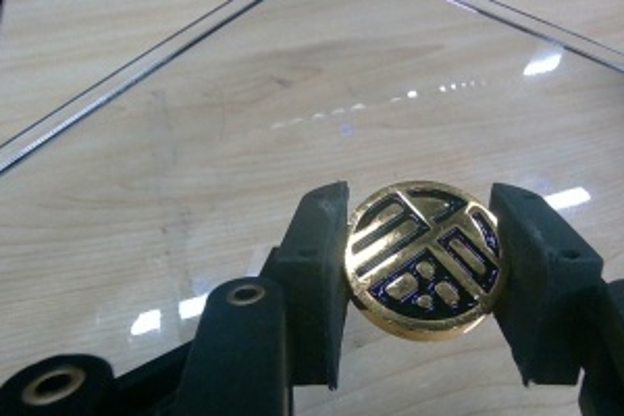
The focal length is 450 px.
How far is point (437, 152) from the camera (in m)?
0.208
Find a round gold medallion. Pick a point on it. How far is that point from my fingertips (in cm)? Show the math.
Where the fingertips would meet: at (415, 236), depth ≈ 11.4 cm
Round gold medallion: at (423, 246), depth ≈ 8.2 cm
Ahead = object depth - fingertip depth = 8.2 - 11.4 = -3.2 cm
Right of the fingertips ≈ -0.1 cm
Down from the fingertips ≈ 0.0 cm
Distance = sqrt(ahead^2 + right^2 + down^2) = sqrt((-3.2)^2 + (-0.1)^2 + 0.0^2) = 3.2 cm
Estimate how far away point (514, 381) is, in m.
0.148
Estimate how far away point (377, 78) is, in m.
0.239
